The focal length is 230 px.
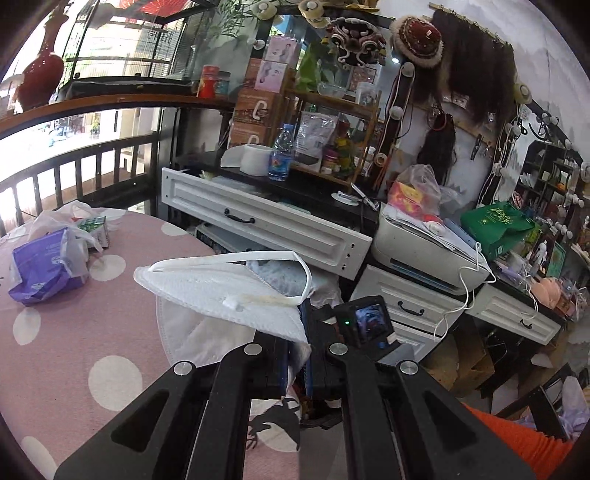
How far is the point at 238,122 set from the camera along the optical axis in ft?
2.893

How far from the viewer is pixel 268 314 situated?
90 millimetres

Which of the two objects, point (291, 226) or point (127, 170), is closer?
point (291, 226)

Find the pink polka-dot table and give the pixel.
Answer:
(70,332)

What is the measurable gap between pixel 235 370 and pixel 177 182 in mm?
827

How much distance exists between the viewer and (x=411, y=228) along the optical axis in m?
0.564

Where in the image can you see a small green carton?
(94, 225)

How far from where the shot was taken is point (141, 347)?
0.198m

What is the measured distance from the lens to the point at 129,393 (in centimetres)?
14.8

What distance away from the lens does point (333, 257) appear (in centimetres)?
65.1

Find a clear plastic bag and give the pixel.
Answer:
[41, 266]

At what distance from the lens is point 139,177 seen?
3.834 ft

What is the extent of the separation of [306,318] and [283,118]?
38.10 inches

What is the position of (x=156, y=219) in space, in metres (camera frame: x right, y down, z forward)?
(-0.301, -0.060, 0.421)

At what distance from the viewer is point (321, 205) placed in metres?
0.659

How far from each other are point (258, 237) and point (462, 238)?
70.9 centimetres

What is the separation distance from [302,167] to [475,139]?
81.5cm

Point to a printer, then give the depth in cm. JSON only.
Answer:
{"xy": [424, 251], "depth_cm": 56.6}

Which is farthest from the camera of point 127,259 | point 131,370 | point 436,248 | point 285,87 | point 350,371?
point 285,87

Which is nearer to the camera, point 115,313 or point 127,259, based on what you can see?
point 115,313

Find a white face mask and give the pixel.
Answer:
[221,292]

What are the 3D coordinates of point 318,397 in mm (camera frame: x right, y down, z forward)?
(8, 51, 64)
